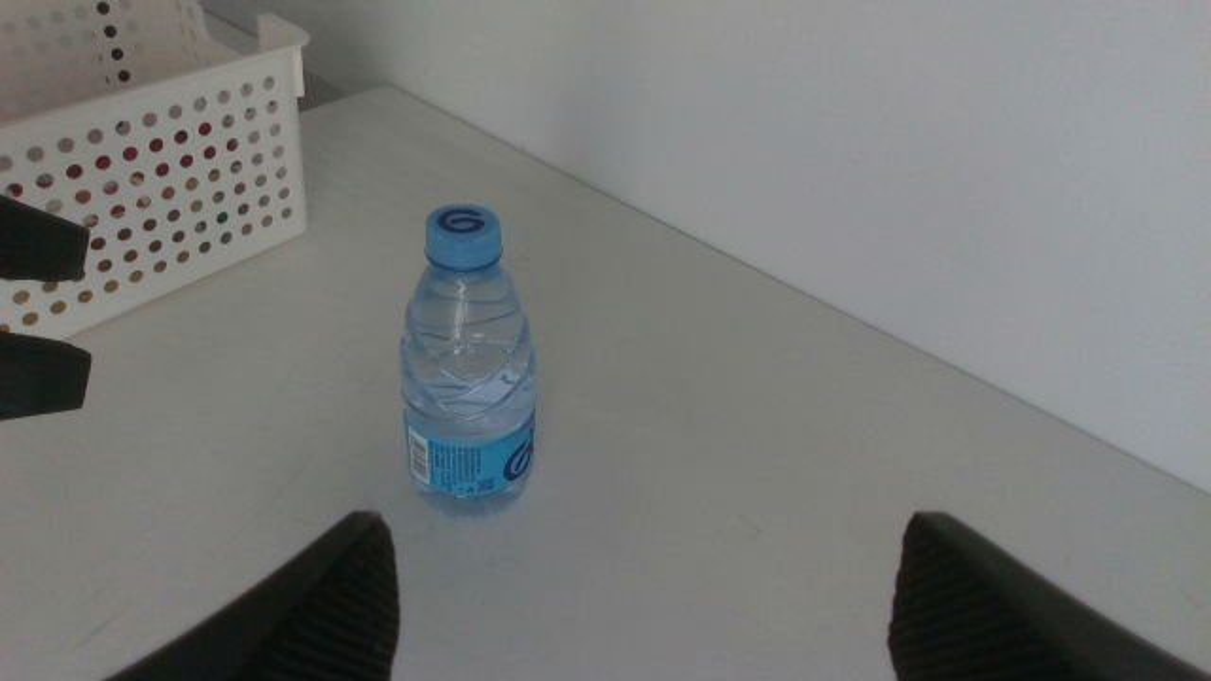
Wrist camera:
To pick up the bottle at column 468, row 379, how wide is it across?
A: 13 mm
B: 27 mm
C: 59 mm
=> C
